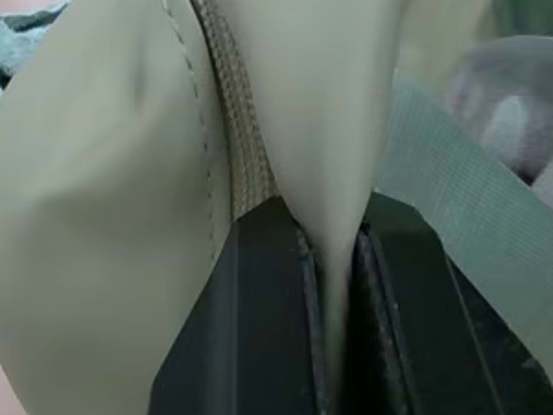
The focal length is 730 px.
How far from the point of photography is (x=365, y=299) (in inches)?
2.79

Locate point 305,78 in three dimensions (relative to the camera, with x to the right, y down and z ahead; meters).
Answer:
(0.003, -0.015, 0.085)

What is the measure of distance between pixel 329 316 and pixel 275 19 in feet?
0.120

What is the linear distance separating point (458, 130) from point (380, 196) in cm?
3.0

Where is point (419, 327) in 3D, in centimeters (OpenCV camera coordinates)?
(1.3, 1.1, 6.7)

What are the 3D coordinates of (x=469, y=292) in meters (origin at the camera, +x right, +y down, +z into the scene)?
(0.018, 0.008, 0.070)

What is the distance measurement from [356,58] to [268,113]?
1.3 centimetres

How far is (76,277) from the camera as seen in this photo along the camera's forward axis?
10.6 centimetres

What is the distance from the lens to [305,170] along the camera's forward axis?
0.273 ft

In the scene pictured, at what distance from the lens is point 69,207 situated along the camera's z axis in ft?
0.332

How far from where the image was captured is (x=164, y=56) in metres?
0.096

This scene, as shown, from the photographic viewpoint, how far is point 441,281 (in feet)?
0.231

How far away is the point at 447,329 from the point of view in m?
0.067

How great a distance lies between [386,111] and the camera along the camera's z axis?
8.5 centimetres

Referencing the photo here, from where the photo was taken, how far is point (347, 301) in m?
0.077
